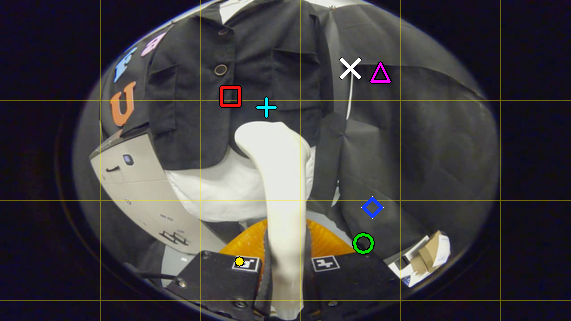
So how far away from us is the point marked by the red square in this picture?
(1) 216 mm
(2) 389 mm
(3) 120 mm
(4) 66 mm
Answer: (1)
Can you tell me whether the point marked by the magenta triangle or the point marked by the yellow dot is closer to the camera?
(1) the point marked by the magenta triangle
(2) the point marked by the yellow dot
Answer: (2)
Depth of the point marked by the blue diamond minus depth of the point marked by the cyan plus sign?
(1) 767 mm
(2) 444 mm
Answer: (2)
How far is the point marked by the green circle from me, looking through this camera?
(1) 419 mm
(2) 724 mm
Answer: (2)
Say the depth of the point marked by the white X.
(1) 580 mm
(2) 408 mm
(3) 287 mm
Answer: (1)
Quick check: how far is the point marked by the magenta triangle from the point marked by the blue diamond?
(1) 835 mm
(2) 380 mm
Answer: (1)
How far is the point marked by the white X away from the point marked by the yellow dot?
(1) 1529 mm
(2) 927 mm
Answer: (2)
